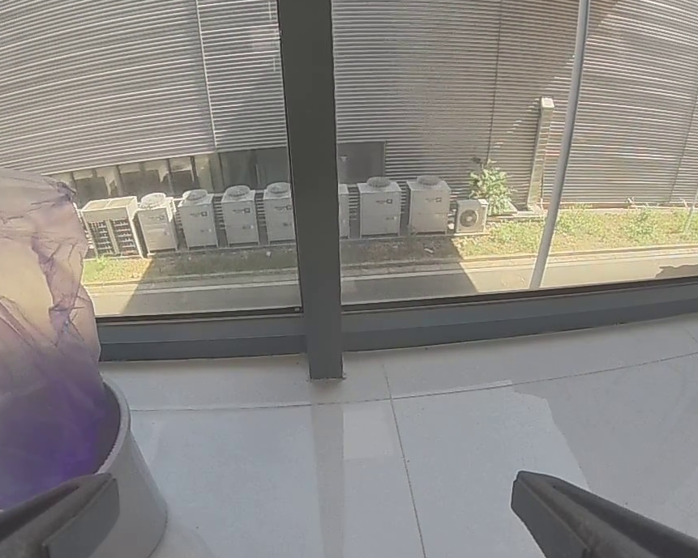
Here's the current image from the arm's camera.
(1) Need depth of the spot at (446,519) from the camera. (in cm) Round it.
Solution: 56 cm.
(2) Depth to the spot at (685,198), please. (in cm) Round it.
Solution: 85 cm.
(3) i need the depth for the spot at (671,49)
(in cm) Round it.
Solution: 67 cm.
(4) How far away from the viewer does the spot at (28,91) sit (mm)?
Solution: 608 mm.
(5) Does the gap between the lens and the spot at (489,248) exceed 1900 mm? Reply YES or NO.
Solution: NO.
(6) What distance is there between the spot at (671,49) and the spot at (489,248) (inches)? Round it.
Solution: 23 in.
